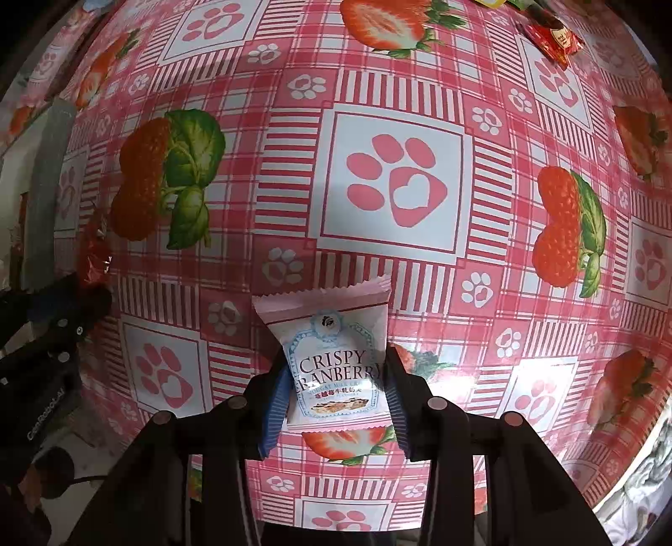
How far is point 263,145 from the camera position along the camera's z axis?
9.1 centimetres

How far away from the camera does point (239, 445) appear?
0.203ft

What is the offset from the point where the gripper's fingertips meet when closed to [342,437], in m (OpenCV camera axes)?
(0.001, 0.039, -0.014)

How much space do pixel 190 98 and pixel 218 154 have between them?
40 mm

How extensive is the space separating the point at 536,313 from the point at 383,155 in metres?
0.10

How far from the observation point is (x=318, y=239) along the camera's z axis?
0.10m

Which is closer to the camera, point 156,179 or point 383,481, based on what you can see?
point 156,179

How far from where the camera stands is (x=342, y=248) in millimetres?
98

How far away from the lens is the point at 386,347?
103mm

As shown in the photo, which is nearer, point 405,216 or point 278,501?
point 405,216

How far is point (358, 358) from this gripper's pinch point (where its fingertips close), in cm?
2.9

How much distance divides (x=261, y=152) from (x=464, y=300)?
104 mm

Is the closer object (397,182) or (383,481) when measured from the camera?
(397,182)

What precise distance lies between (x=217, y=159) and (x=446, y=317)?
0.386 ft

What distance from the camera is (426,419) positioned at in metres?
0.07

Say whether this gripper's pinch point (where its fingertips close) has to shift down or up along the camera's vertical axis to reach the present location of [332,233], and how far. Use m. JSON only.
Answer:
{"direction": "up", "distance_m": 0.057}

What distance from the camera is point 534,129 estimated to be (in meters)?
0.09

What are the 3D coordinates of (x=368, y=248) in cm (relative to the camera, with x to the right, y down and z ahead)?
(1.2, -1.5, 9.8)

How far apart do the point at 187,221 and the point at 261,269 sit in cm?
4.1

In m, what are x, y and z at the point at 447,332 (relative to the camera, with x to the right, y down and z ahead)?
(0.048, 0.020, 0.104)

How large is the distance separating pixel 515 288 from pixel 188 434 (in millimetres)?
144

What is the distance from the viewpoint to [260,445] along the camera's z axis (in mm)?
67

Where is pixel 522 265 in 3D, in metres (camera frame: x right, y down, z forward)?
(0.086, -0.010, 0.098)

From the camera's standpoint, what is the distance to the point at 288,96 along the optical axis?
8.6 cm

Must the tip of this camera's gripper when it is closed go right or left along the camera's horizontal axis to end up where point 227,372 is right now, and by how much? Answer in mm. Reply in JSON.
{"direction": "left", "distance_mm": 53}
